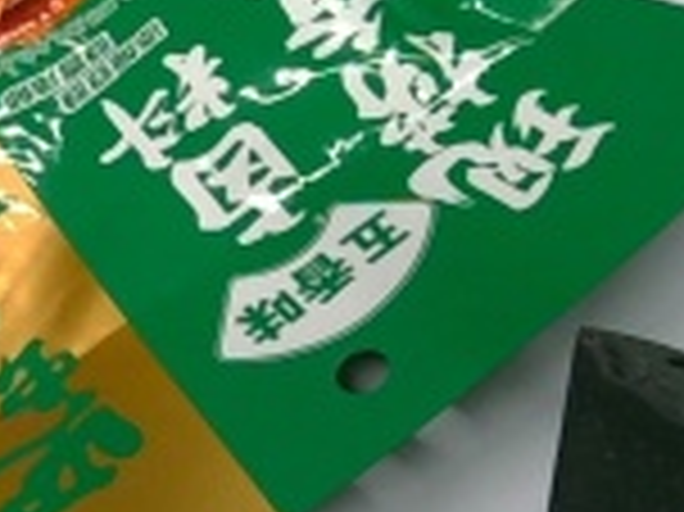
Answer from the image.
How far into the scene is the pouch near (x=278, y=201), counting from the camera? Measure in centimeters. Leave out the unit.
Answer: 17.5
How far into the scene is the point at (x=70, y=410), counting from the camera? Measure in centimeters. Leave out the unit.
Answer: 15.7
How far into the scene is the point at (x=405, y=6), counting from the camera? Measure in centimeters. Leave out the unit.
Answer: 19.7
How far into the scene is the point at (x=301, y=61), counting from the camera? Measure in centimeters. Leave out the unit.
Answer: 19.2
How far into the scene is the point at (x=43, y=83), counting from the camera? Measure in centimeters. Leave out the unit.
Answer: 20.0
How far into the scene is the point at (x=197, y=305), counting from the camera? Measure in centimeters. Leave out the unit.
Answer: 16.5
